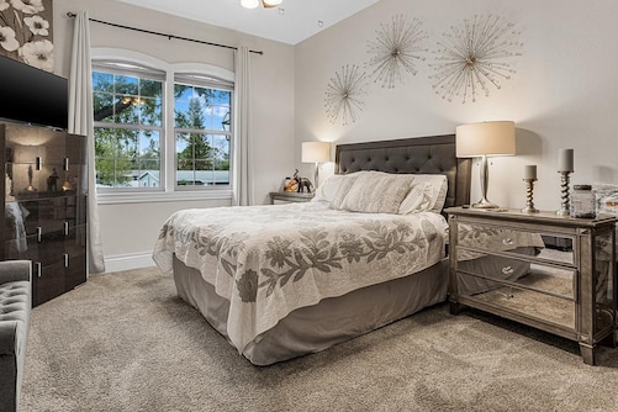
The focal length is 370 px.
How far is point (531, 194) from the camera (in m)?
2.537
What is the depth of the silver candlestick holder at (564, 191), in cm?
239.1
